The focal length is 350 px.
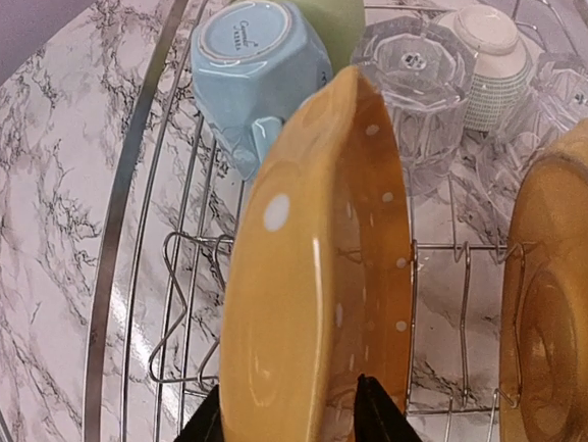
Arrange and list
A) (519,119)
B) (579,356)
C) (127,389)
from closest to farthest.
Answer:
(579,356) < (519,119) < (127,389)

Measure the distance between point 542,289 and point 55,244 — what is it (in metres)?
0.38

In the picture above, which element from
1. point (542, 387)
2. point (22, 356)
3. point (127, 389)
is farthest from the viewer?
point (22, 356)

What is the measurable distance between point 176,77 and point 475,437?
41.5 centimetres

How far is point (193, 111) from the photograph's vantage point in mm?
311

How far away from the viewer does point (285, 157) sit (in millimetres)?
72

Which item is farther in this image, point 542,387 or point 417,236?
point 417,236

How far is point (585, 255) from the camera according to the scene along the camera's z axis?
0.276 ft

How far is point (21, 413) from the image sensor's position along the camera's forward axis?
24.4 cm

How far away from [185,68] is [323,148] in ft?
1.07

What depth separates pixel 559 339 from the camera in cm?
9.9

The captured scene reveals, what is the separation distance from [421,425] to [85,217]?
335mm

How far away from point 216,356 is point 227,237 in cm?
9.1

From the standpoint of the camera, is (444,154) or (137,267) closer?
(444,154)

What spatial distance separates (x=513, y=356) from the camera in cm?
15.7

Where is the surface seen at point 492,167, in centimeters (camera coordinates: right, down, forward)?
(16.1, -4.3, 25.2)

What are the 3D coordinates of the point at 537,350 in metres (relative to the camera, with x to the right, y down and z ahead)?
(0.107, 0.056, 0.121)

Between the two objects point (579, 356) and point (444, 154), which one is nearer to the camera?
point (579, 356)

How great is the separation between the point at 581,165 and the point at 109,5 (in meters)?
0.58

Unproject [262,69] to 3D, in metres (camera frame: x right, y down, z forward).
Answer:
(-0.014, -0.066, 0.145)

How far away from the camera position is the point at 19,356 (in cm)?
26.3

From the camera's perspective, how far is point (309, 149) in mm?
67

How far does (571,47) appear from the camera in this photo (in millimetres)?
261
